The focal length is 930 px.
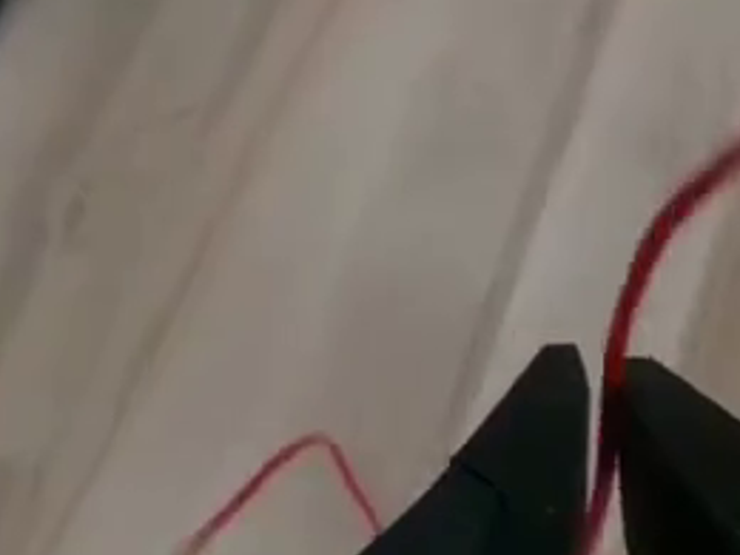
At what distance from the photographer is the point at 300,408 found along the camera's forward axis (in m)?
0.24

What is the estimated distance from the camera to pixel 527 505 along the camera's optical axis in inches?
2.67

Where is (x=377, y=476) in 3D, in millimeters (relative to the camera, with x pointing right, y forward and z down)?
(3, 238, 50)

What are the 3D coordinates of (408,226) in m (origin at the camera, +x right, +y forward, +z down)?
(0.011, 0.237, -0.013)

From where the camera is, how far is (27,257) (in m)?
0.23

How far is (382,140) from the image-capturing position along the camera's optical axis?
0.24 m

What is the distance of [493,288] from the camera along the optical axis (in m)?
0.24

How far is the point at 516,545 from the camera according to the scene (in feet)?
0.20

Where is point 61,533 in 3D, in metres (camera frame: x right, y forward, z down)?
(-0.071, 0.235, 0.060)

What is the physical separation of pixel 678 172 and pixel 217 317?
0.13 m

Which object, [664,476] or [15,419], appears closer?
[664,476]

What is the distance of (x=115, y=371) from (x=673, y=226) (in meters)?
0.15

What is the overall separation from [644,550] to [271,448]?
0.16 meters

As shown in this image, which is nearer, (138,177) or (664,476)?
(664,476)

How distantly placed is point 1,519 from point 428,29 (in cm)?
15.6

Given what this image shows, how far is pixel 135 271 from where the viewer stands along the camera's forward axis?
0.23 m

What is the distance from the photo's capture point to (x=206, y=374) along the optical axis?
235 mm

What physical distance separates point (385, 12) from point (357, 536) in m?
0.13

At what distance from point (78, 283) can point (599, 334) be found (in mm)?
130

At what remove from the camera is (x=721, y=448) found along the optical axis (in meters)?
0.08

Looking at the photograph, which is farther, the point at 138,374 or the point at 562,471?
the point at 138,374
